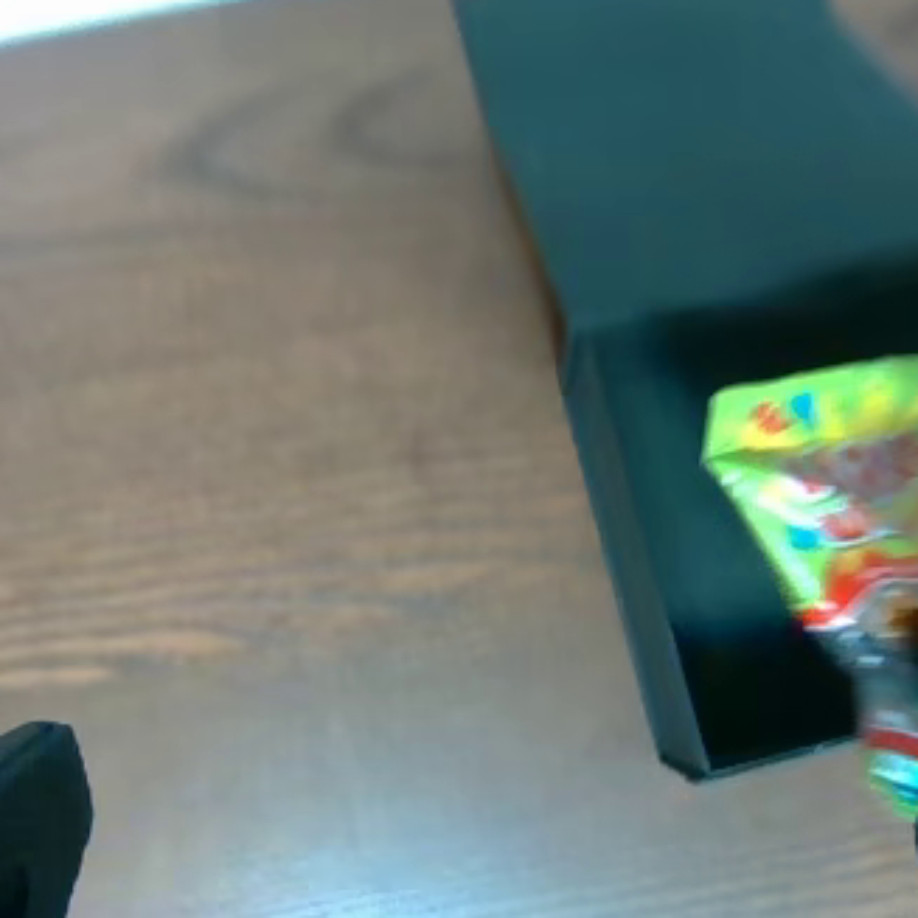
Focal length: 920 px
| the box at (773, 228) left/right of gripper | Right. |
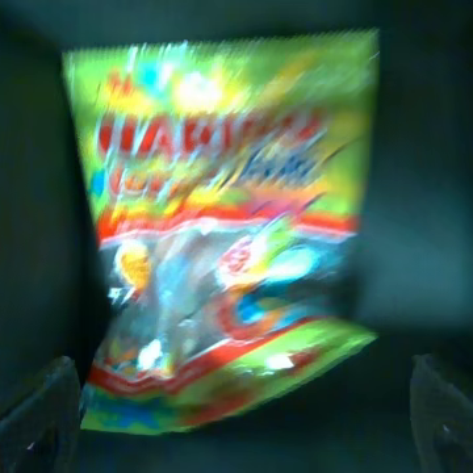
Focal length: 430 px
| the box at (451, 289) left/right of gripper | Right. |
